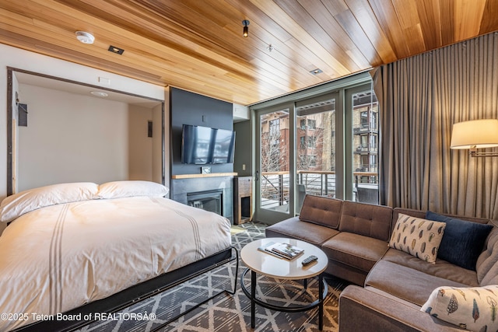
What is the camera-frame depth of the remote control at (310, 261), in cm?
175.8
